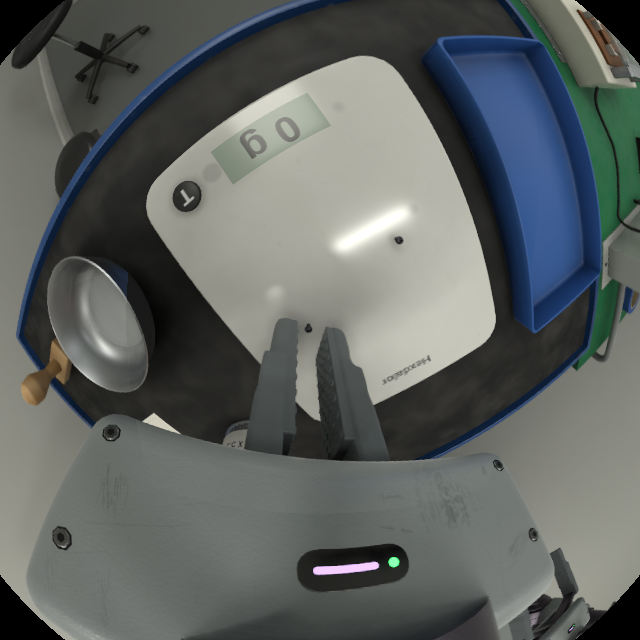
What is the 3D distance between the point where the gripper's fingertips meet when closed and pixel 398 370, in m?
0.078

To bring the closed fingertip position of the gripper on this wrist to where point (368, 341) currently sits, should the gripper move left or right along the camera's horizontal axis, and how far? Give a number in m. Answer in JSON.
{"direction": "right", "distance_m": 0.040}

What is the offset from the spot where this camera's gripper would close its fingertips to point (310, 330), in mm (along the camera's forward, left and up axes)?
(-1, -2, -2)

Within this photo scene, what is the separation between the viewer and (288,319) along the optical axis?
12.2 centimetres

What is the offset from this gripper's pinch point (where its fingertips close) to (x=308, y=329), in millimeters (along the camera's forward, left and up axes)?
(-2, -1, -2)

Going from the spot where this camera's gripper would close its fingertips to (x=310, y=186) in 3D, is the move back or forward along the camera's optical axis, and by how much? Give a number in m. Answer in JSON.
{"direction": "back", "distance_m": 0.031}

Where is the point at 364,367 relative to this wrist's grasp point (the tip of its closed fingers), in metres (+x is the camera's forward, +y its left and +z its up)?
(0.023, -0.039, -0.030)

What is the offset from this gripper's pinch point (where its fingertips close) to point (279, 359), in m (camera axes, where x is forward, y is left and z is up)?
(-0.055, 0.007, -0.011)

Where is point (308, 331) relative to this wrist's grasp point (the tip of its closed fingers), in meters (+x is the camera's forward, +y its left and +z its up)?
(-0.001, -0.001, -0.003)

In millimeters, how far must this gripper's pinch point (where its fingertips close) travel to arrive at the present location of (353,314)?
29

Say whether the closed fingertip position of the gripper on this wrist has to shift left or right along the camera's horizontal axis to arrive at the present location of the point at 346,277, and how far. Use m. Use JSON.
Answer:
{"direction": "right", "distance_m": 0.023}

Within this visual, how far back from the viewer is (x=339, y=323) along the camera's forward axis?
0.152 meters

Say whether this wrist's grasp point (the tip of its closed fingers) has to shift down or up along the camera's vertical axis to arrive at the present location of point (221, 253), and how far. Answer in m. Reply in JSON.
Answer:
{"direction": "up", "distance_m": 0.041}

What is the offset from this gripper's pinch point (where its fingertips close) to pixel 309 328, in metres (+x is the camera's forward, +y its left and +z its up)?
(-0.002, -0.002, -0.001)

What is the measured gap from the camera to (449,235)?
0.129 meters

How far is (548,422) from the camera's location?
72.3 centimetres

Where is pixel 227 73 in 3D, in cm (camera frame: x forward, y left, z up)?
(8.9, 5.7, 15.2)
